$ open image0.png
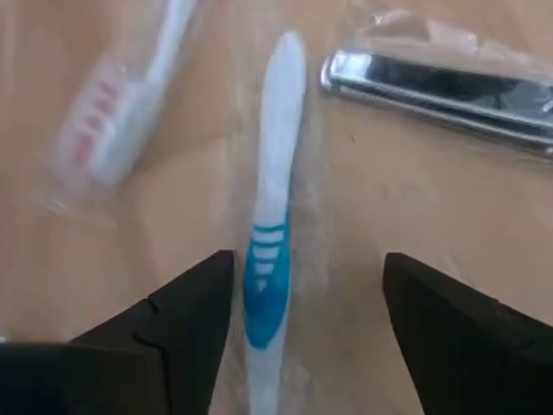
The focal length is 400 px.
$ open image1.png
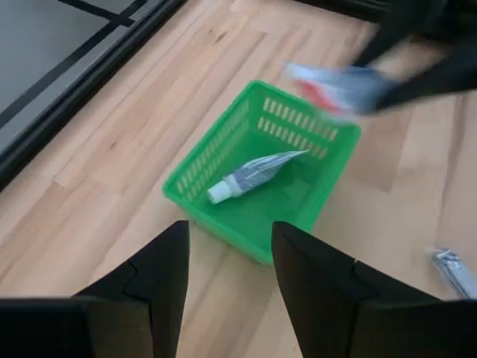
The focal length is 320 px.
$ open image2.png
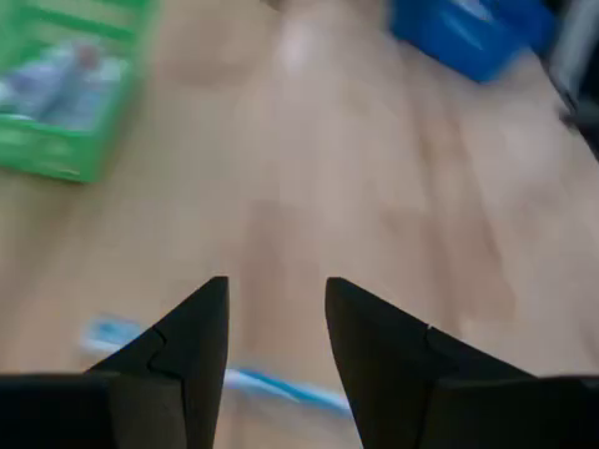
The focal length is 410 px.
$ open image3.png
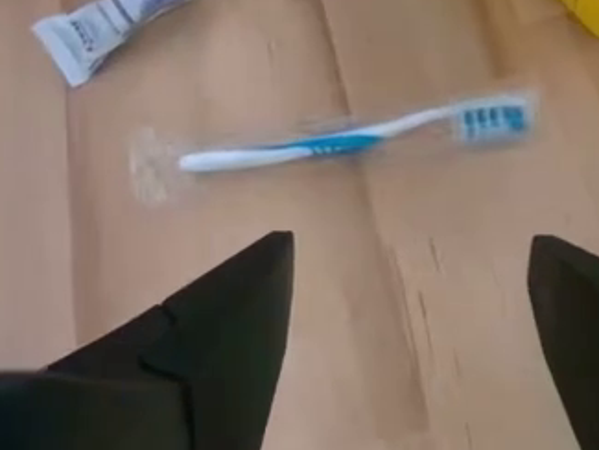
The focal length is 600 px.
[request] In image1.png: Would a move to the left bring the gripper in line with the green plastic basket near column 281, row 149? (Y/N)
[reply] N
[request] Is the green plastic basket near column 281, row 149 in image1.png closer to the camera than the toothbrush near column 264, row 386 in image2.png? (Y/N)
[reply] N
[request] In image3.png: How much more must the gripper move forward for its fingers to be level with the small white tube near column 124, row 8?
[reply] 20.0cm
